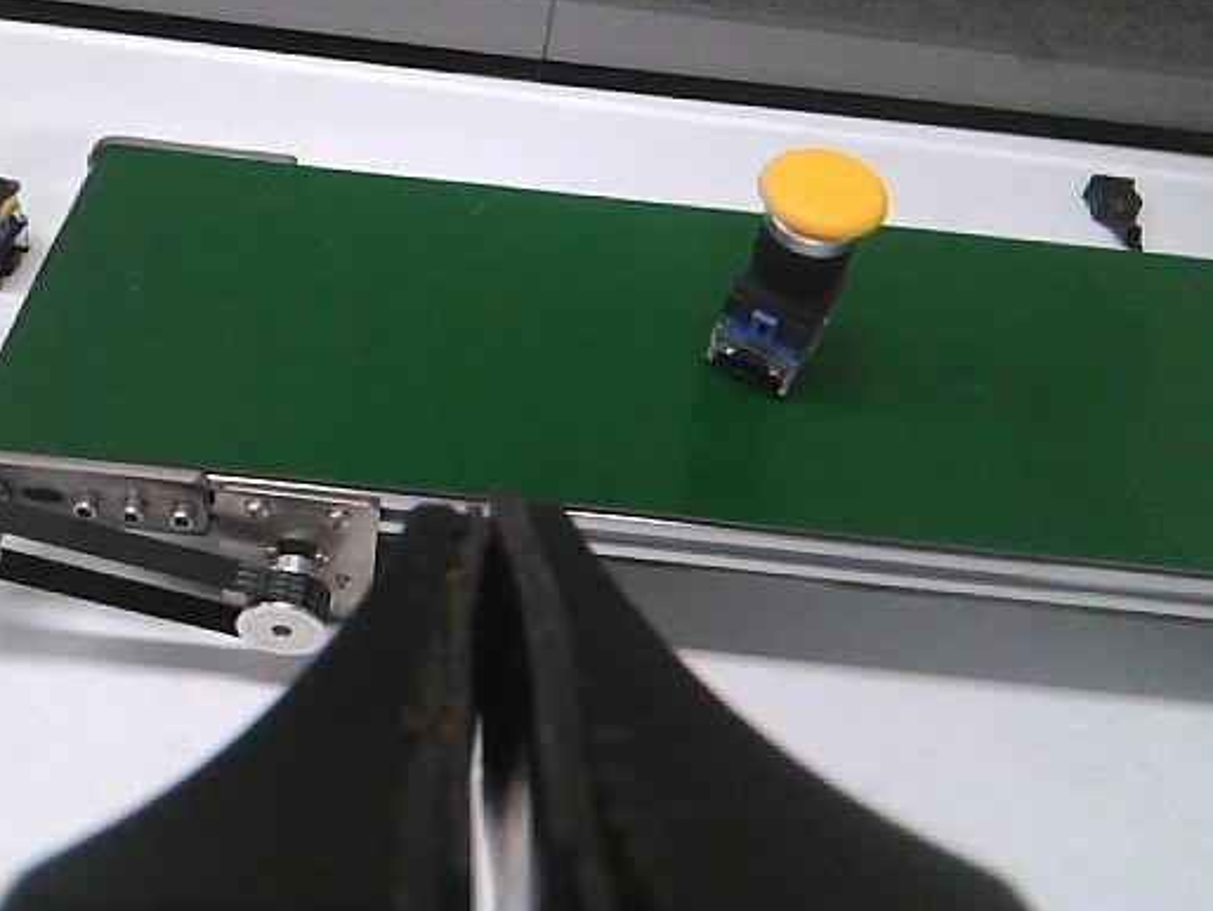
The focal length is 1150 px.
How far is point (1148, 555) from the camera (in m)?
0.350
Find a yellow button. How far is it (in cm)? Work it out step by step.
Location: (827, 194)
Edges: (763, 195), (886, 195)
Size in pixels = 886 - 763 = 123 px
Actual size ≈ 3.6 cm
Distance = focal length · actual size / size in pixels = 1150 · 3.6 / 123 = 33.7 cm
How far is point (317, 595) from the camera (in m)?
0.347
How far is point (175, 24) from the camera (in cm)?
61.7
